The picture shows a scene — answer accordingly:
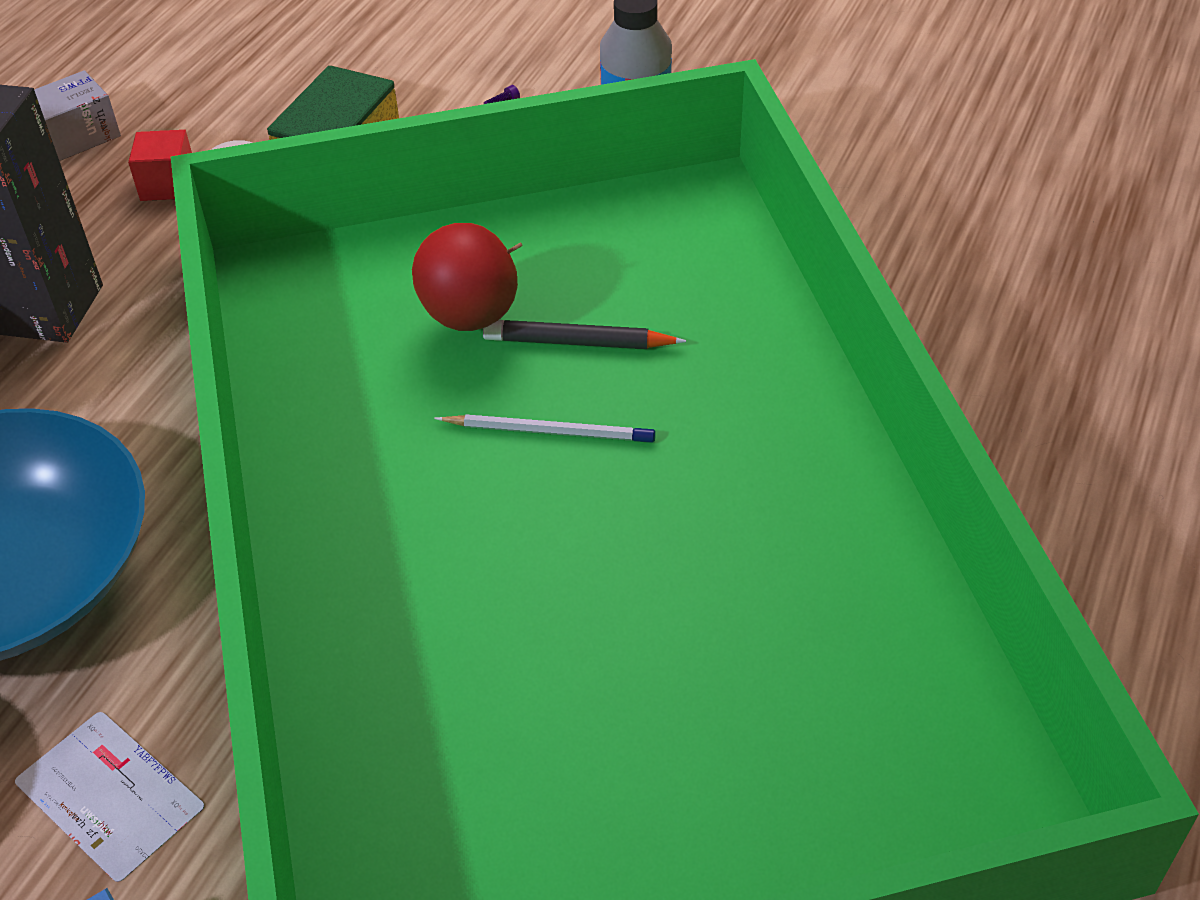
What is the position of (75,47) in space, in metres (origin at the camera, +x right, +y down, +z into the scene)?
(-0.421, -0.323, 1.202)

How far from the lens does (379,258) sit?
3.325ft

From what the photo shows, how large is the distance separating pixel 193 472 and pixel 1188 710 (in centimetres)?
56.9

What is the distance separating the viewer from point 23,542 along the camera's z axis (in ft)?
2.792

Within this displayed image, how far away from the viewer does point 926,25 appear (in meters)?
1.197

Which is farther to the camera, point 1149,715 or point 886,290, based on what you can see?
point 886,290

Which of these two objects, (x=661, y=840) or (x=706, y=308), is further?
(x=706, y=308)

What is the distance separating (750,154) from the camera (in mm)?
1054

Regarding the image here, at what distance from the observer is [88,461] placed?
863mm

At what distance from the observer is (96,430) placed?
0.854m

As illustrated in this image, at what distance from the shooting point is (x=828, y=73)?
1.154 meters

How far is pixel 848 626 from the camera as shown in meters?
0.801

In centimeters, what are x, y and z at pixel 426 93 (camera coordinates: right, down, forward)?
(-13.3, -27.3, 114.8)

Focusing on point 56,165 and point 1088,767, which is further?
point 56,165

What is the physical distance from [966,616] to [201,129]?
2.216 ft

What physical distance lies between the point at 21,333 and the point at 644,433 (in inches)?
16.28

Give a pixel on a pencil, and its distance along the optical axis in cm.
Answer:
[552, 427], 89.4 cm

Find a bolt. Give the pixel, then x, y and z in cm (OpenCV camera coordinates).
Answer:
[505, 95], at (-7.1, -26.7, 112.8)

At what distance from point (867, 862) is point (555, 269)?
0.458m
